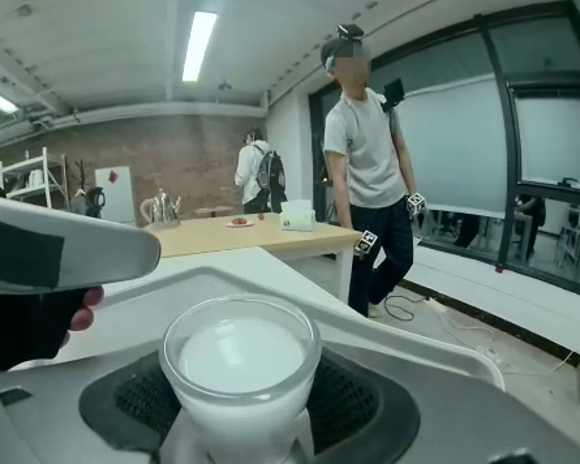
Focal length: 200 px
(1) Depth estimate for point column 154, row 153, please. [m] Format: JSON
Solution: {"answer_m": 2.72}
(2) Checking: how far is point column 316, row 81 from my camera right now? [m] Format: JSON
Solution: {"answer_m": 2.54}
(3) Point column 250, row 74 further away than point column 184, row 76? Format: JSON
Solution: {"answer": true}
